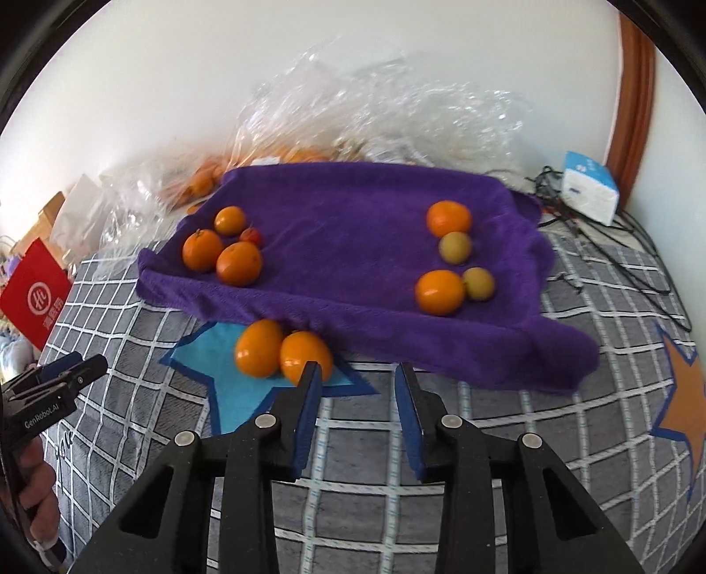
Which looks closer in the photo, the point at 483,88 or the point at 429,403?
the point at 429,403

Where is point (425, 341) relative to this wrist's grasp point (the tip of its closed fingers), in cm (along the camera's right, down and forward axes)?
(3.7, -1.3, 2.2)

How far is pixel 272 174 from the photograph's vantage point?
0.308m

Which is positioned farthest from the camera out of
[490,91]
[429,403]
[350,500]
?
[490,91]

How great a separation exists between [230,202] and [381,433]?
0.298 m

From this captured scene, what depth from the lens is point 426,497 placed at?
0.116m

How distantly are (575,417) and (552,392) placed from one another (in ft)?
0.088

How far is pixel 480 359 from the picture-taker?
5.68 inches

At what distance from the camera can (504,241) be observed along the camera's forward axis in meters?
0.209

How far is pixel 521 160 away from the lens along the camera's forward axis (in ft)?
1.214

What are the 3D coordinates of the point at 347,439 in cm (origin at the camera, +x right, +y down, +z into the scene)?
(-0.6, 8.0, 14.3)

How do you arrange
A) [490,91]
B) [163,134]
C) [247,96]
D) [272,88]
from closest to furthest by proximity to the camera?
1. [490,91]
2. [272,88]
3. [247,96]
4. [163,134]

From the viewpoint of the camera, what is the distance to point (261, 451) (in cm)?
6.4

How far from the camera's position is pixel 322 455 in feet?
0.451

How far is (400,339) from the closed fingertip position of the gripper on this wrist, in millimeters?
38

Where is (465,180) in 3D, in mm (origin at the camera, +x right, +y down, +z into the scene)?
(116, -130, 259)

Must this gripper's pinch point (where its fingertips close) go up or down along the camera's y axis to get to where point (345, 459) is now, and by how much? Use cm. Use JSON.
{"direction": "down", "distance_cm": 5.3}

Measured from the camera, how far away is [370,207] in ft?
0.918

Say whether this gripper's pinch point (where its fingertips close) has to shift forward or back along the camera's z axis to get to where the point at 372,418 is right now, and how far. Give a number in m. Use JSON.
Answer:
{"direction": "forward", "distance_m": 0.022}

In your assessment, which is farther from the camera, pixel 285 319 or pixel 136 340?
pixel 136 340

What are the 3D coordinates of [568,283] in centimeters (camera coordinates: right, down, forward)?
(18.9, -1.5, 19.0)

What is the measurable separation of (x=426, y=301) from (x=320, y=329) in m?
0.071

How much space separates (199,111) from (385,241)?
0.445 m

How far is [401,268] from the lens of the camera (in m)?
0.218

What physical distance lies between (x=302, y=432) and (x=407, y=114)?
38.0cm

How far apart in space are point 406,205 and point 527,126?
1.009 feet

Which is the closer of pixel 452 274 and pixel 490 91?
pixel 452 274
